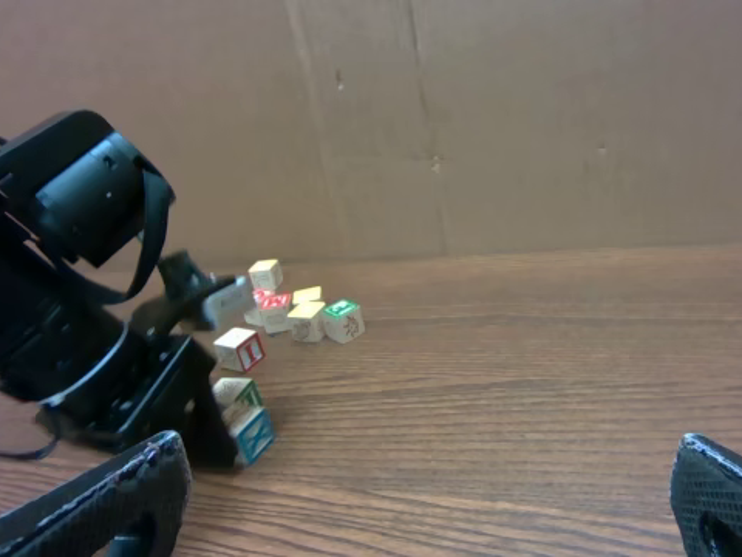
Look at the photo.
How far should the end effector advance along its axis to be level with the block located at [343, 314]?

Roughly 14.1in.

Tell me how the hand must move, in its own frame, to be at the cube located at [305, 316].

4.8in left, 6.7in down and 14.3in forward.

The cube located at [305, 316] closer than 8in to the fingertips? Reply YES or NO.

NO.

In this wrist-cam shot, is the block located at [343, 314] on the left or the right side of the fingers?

Left.

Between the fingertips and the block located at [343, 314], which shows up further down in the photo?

The fingertips.

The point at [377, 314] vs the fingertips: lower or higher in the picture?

Higher.

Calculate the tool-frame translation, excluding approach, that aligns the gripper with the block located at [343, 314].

3.3in left and 6.5in down.

